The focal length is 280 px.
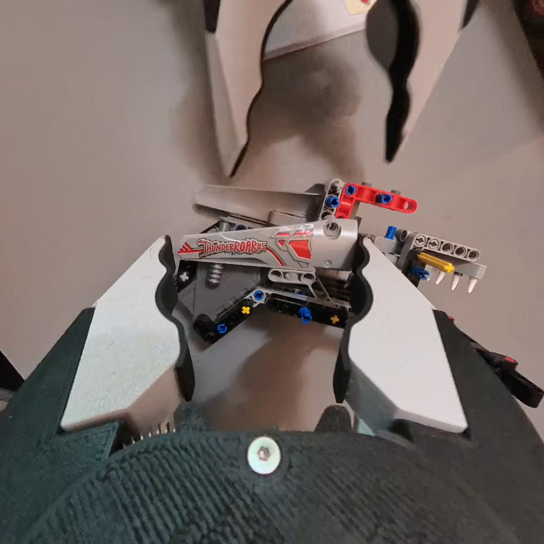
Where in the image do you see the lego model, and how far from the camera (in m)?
[266, 269], 0.147 m

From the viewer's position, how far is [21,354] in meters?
0.157

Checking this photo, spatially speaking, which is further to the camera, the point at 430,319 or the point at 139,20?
the point at 139,20

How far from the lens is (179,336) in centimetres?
7.7

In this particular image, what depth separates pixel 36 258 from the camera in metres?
0.156

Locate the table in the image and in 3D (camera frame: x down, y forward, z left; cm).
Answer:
[39, 107], at (-9.3, 15.0, 13.2)

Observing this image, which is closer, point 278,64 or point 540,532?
point 540,532

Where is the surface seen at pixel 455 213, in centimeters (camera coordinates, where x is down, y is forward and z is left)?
(-4.6, 22.0, -14.2)

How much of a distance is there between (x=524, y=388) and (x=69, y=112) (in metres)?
0.274

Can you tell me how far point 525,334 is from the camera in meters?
0.243

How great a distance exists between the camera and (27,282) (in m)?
0.155

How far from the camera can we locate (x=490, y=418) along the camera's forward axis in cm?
6.2

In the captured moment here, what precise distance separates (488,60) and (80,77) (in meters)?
0.293

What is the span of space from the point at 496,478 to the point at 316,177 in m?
0.173

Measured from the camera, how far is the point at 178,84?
0.547 ft

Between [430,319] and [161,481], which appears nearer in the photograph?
[161,481]

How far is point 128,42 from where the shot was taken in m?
0.158

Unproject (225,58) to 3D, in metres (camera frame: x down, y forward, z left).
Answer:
(-0.084, 0.106, 0.018)

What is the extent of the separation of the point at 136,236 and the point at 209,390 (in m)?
0.109
